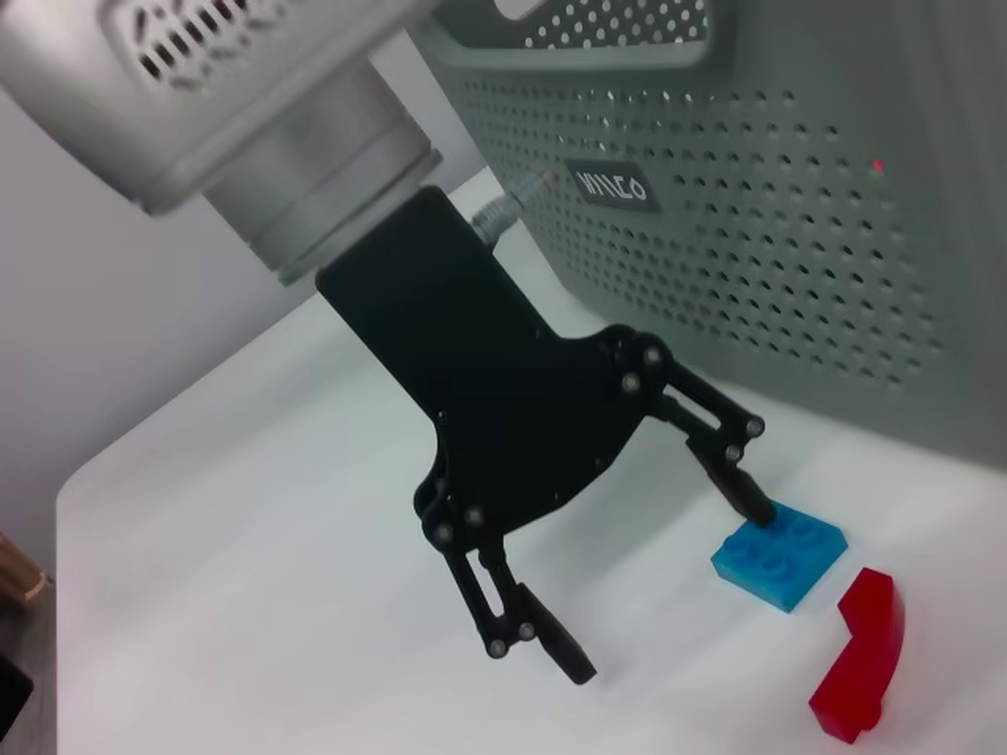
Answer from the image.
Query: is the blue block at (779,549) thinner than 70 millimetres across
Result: yes
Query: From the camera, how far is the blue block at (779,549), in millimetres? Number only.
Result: 312
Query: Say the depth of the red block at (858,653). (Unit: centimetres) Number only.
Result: 26.8
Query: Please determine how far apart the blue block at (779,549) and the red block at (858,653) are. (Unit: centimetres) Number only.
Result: 4.9
